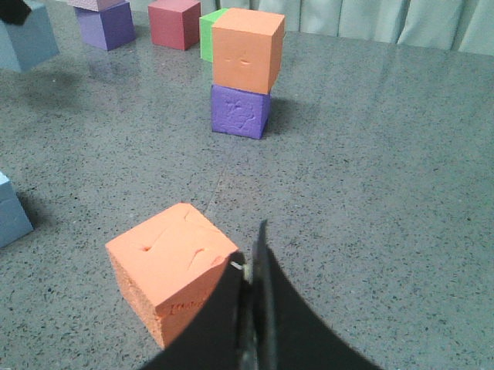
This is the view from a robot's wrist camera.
Prompt: Does nudging the orange cube located at <248, 36> on its right side, as the camera sees it, move it closer or farther, relative to the blue block located at <28, 44>?
Response: closer

Prompt: If the orange cube located at <248, 36> stays put and the blue block located at <28, 44> is nudged so they touch, which way is the blue block located at <28, 44> nudged, right or left, as the camera sees it?
Response: right

Prompt: Reading the image from its top edge downward, does the pebbly block located at <239, 112> come after the orange cube located at <248, 36>?
Response: yes

